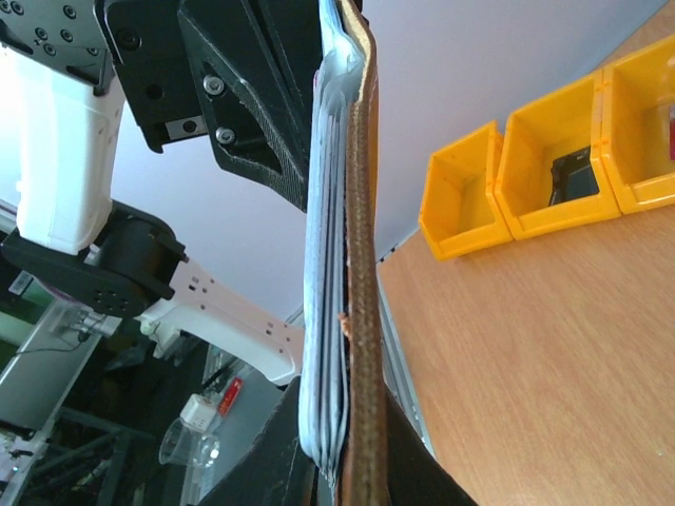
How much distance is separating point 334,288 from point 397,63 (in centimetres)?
64.4

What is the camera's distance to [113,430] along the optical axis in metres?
3.407

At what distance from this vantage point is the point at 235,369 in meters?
1.002

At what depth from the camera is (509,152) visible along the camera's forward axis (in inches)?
21.00

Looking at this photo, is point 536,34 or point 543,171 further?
point 536,34

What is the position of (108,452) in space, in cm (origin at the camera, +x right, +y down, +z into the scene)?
(-184.2, 165.0, 333.7)

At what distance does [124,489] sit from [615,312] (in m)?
3.776

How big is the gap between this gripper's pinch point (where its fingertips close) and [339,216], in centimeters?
4.4

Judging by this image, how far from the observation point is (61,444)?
3.225 m

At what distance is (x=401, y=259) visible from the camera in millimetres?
723

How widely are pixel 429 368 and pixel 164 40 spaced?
50.5cm

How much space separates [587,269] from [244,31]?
1.481ft

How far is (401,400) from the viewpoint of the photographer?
0.561 meters

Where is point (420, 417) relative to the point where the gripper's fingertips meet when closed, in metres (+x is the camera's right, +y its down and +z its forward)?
(0.107, 0.178, 0.425)

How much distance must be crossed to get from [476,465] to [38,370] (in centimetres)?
87.8

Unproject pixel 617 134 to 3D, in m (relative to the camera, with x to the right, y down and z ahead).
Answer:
(0.296, -0.121, 0.429)

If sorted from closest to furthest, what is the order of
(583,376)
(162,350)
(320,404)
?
(320,404)
(583,376)
(162,350)

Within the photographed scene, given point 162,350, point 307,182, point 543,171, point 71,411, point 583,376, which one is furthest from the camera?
point 71,411

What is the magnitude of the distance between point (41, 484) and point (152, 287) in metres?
3.677

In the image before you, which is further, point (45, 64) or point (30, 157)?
point (30, 157)

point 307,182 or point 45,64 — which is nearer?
point 307,182

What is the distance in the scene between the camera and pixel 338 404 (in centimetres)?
6.1

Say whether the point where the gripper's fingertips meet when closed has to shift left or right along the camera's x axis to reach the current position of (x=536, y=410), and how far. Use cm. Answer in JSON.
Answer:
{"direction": "right", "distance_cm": 20.3}

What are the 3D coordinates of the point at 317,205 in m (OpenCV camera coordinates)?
(-0.003, -0.009, 0.079)

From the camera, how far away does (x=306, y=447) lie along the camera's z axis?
6.1 centimetres

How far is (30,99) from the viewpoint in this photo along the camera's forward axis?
0.263 metres

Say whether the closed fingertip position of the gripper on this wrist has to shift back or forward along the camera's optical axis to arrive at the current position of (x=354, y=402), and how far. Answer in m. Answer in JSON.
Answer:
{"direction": "back", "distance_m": 0.035}
